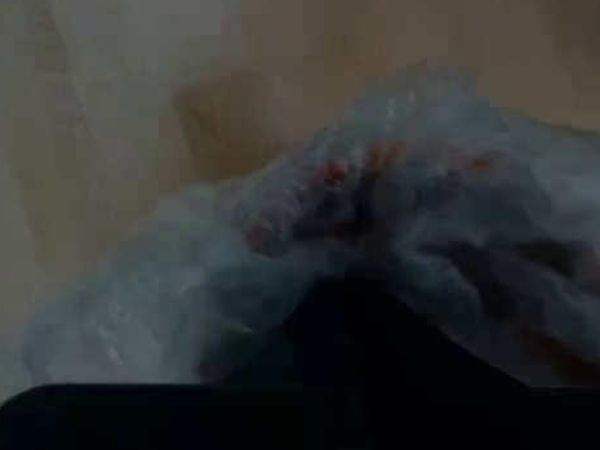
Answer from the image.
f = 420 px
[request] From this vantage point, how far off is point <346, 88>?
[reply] about 18.0 centimetres
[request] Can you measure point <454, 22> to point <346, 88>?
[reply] about 5.4 centimetres
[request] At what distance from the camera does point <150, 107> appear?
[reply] about 18.4 centimetres
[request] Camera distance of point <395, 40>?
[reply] about 17.9 centimetres
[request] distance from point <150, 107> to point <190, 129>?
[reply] about 2.1 centimetres
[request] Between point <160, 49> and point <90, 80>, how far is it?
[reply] about 3.4 centimetres
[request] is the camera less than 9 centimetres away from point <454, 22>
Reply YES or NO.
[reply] NO
